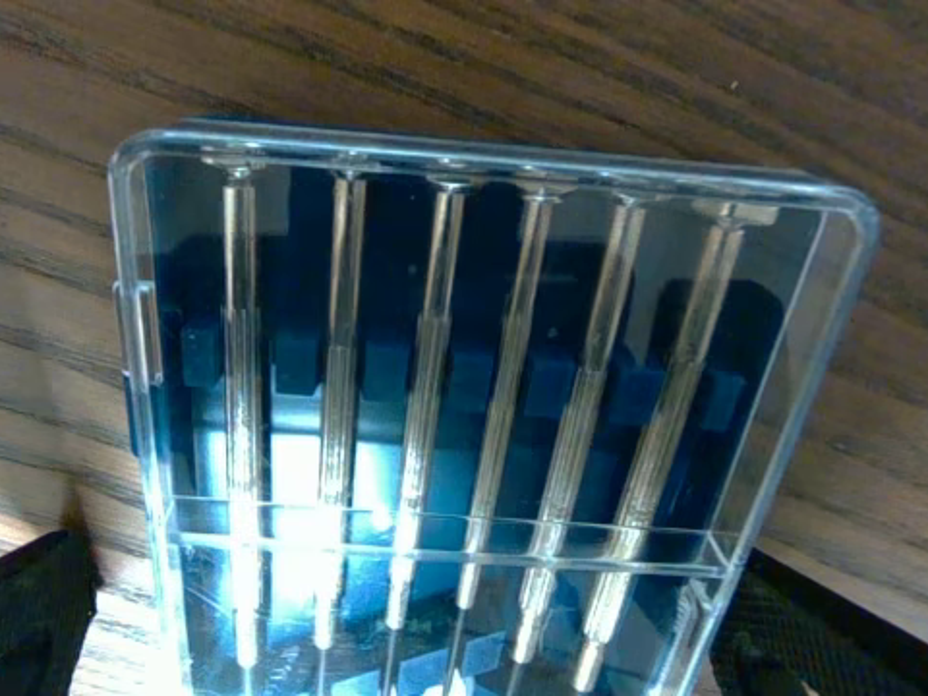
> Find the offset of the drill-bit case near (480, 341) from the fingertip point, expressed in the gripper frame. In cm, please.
Right by 1.0 cm, then up by 4.2 cm, then back by 0.7 cm.
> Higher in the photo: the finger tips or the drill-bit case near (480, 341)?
The drill-bit case near (480, 341).
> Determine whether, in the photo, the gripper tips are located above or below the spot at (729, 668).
Above.
